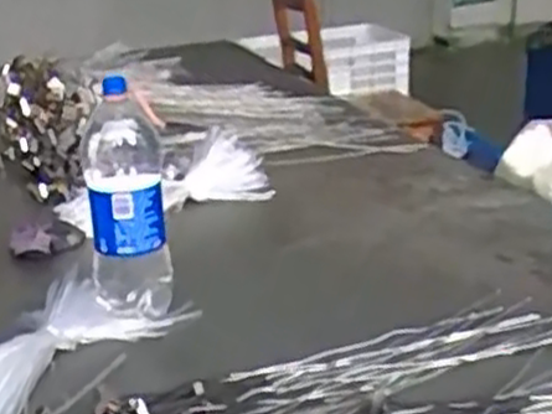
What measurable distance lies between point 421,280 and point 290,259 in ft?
0.75

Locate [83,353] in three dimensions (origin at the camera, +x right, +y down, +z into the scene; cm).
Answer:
(-24.3, 18.6, 113.5)

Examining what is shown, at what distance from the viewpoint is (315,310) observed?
1.55 meters

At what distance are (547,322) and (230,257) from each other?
2.228ft

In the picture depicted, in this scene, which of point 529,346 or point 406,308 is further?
point 406,308

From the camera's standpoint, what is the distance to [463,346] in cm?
111.0

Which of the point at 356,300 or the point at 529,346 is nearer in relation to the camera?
the point at 529,346

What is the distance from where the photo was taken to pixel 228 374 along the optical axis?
3.527 ft

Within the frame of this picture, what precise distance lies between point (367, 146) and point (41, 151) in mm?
669

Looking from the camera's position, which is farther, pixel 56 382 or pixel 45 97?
pixel 45 97

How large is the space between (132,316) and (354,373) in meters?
0.33

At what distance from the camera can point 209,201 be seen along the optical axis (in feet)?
5.55

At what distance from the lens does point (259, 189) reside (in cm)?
169.5

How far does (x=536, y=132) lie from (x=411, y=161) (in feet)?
1.00

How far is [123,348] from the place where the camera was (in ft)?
3.79

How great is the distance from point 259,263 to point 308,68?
1389mm

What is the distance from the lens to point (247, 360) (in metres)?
1.11

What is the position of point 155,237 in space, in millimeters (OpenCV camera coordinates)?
(-156, 39, 1170)

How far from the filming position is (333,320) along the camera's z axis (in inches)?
60.79

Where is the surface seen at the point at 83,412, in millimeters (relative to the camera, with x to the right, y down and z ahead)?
(-214, 229, 998)

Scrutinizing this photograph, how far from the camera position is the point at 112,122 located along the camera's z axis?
1162 mm

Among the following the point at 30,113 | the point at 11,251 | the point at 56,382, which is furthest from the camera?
the point at 30,113

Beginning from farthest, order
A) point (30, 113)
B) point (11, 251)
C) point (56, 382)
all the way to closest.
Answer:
point (30, 113) → point (11, 251) → point (56, 382)
